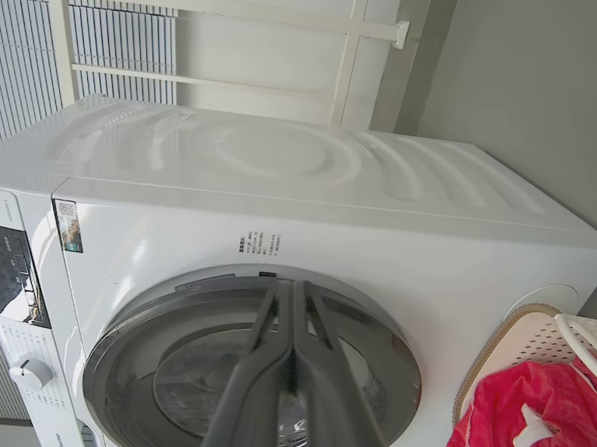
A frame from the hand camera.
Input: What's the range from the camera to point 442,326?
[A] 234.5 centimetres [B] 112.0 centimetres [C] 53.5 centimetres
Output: C
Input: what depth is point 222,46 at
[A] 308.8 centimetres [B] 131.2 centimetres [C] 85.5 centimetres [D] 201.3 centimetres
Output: B
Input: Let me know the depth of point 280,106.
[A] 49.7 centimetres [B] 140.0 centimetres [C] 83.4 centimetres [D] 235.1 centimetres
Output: B
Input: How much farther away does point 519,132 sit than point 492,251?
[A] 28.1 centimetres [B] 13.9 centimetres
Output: A
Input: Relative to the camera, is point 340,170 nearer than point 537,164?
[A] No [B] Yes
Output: B
